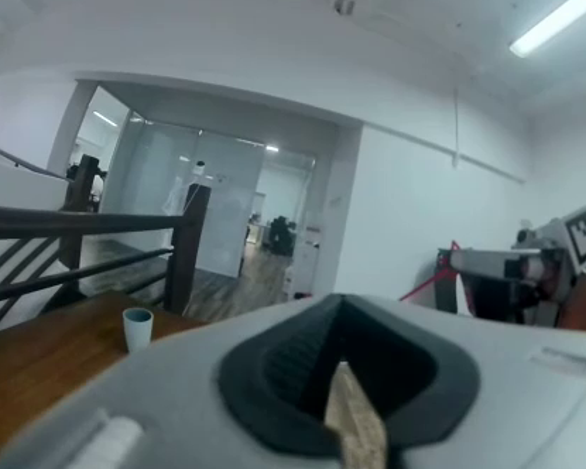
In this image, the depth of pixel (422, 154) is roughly 5.7 feet.
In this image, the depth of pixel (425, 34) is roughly 4.6 feet.
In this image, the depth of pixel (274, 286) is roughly 12.3 feet.
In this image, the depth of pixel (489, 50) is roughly 3.8 feet.
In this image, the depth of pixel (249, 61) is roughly 5.2 feet.
